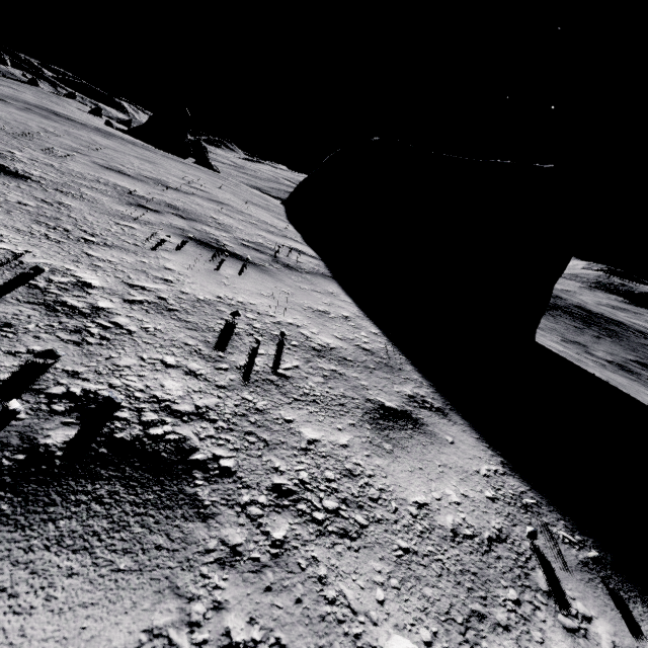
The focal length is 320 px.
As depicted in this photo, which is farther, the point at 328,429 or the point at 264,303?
the point at 264,303

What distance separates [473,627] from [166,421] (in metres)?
1.15

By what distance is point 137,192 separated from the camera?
15.7 feet

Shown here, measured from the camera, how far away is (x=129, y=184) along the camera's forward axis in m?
5.14

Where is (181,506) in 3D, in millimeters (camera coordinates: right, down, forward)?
(-403, 518, 918)

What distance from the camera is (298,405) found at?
1.56 metres

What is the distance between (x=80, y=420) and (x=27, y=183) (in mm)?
3592

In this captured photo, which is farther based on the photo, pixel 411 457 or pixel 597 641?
pixel 411 457

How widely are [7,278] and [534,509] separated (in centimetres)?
279

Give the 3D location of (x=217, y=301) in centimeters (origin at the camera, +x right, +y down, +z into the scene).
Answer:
(-77, -16, 233)

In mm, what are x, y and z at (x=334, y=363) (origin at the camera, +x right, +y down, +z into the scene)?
(70, 263, 2131)

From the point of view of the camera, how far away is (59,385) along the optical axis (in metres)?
1.13

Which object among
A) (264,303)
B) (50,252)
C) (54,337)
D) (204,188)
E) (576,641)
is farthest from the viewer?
(204,188)

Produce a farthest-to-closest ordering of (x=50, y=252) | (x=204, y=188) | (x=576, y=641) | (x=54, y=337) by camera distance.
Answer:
(x=204, y=188)
(x=50, y=252)
(x=54, y=337)
(x=576, y=641)

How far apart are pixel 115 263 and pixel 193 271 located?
0.58 meters

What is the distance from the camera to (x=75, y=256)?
6.97 ft

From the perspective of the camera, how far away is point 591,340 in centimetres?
3900

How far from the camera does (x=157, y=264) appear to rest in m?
2.55

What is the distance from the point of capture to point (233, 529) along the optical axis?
36.1 inches

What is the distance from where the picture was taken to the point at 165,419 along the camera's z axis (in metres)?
1.17

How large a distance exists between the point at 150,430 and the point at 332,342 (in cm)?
151

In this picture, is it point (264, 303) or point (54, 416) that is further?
point (264, 303)

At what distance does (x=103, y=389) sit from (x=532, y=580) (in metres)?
1.70
